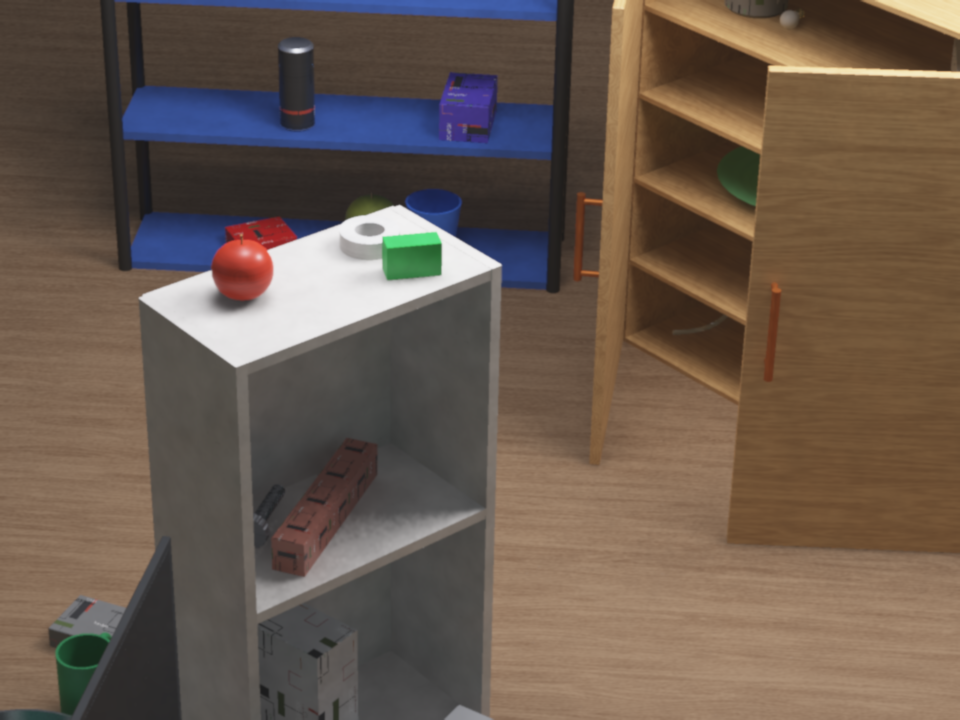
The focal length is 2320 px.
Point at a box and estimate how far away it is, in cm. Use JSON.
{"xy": [324, 507], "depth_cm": 242.1}
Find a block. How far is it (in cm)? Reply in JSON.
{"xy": [412, 255], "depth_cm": 231.2}
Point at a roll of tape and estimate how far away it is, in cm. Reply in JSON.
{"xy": [366, 236], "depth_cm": 239.5}
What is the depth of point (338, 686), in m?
2.528
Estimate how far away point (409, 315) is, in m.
2.492
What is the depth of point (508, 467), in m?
3.123
